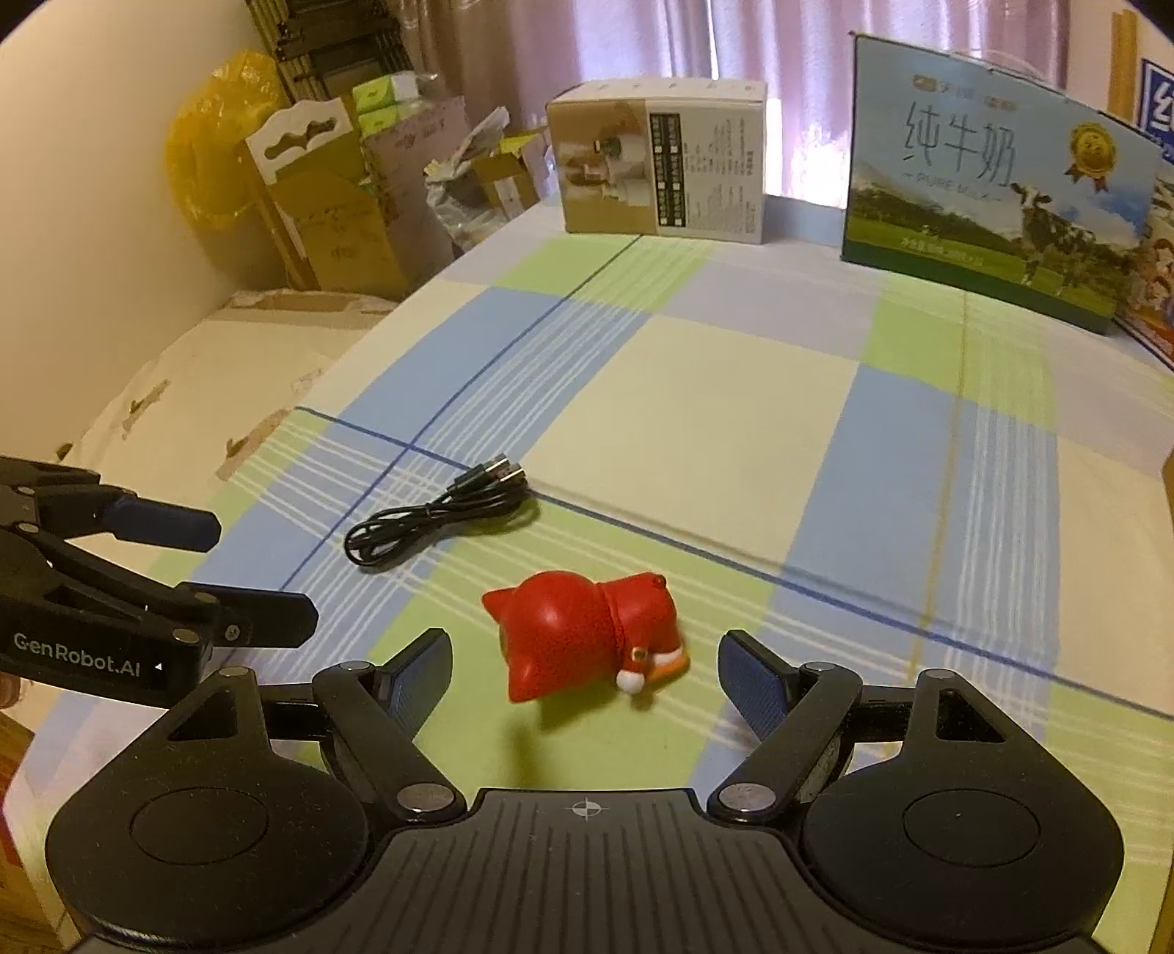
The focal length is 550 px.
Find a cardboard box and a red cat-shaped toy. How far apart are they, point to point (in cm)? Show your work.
Cardboard box: at (654, 157), depth ≈ 39.0 cm
Red cat-shaped toy: at (569, 630), depth ≈ 18.7 cm
Difference across the image ≈ 34.0 cm
Depth difference = 39.0 − 18.7 = 20.3 cm
Distance = √(difference across the image² + depth difference²) = √(34.0² + 20.3²) = 39.6 cm
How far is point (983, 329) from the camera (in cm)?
32.6
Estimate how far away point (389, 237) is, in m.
0.95
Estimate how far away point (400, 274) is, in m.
1.01
